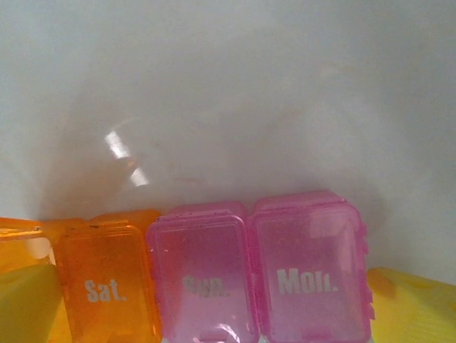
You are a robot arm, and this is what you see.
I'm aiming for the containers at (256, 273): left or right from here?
right

